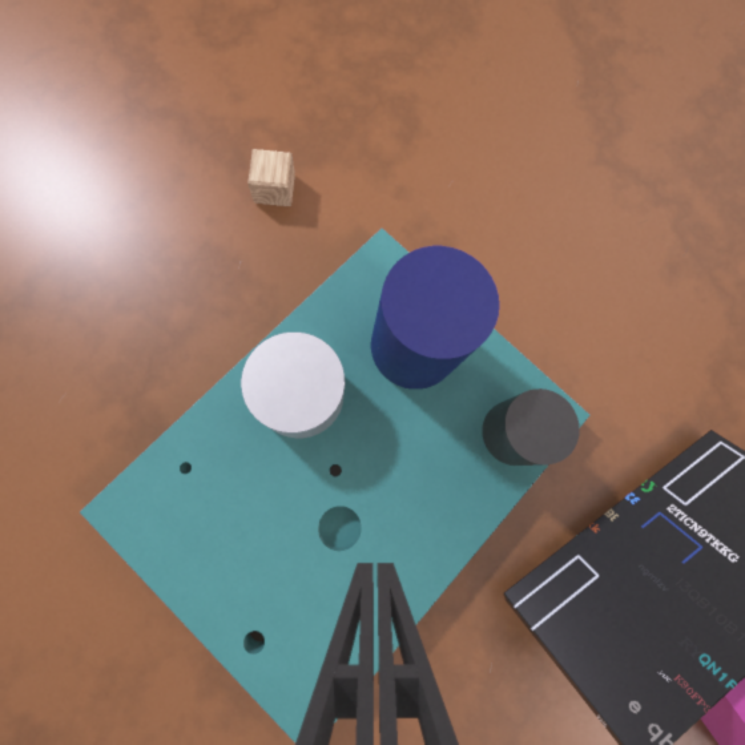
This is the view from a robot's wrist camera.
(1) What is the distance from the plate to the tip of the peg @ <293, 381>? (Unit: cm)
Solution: 3.2 centimetres
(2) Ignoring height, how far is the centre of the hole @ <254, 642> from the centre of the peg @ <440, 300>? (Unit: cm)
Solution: 14.9 centimetres
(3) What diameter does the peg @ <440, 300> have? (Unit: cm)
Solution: 4.3 centimetres
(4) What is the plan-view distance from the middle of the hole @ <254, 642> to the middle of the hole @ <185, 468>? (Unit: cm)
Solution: 8.0 centimetres
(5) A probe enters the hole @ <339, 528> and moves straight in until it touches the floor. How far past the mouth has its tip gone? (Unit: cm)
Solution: 1.0 centimetres
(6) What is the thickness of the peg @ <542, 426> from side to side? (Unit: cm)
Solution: 3.1 centimetres
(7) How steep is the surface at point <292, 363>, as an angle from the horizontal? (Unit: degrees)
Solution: 0 deg
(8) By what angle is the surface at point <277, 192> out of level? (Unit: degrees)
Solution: 89 deg
